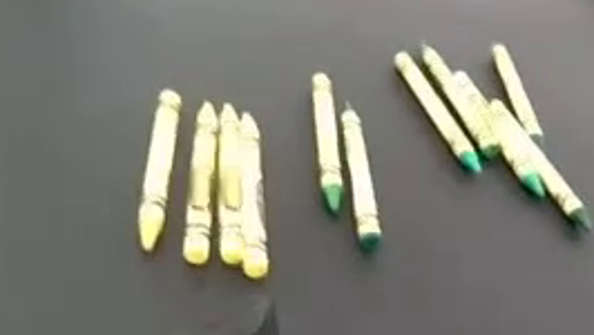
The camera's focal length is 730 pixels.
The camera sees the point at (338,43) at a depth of 40.7 centimeters.
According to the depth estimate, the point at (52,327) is 25.2 centimeters from the camera.
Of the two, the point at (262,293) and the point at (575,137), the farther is the point at (575,137).
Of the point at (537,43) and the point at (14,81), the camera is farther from the point at (537,43).
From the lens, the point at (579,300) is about 28.4 centimeters away.
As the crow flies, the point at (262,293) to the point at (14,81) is 16.1 centimeters.
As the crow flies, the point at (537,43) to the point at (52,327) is 32.1 centimeters.
